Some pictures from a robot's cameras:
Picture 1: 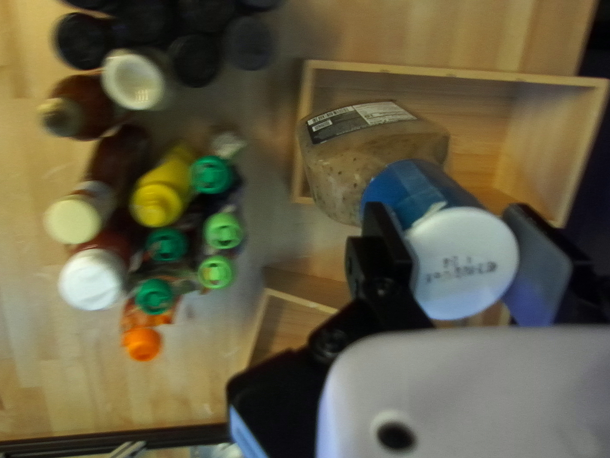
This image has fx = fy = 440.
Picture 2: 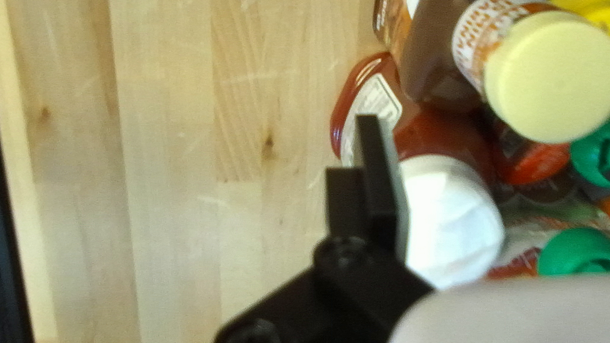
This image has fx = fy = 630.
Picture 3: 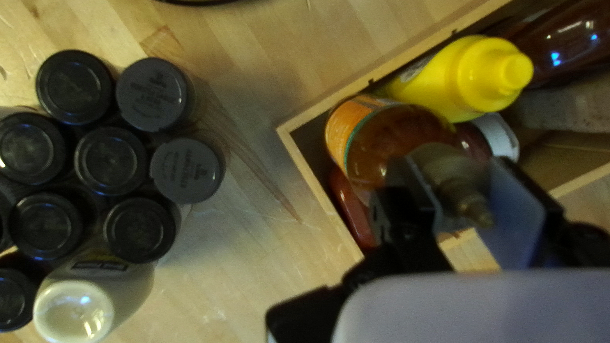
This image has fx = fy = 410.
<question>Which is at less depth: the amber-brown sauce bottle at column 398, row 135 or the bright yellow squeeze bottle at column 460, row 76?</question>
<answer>amber-brown sauce bottle</answer>
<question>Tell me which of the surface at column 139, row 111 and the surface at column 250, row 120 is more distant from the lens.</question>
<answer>surface at column 250, row 120</answer>
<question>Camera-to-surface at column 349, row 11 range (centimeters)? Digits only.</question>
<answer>35.7</answer>
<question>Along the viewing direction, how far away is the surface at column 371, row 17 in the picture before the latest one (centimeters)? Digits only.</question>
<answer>35.9</answer>
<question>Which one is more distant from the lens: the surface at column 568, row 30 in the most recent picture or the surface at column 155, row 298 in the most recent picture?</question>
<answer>surface at column 155, row 298 in the most recent picture</answer>
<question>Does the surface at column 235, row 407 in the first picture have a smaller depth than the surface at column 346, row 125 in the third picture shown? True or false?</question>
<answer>True</answer>
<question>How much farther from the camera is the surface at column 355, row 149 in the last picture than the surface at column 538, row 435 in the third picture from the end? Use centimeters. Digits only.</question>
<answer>13.1</answer>
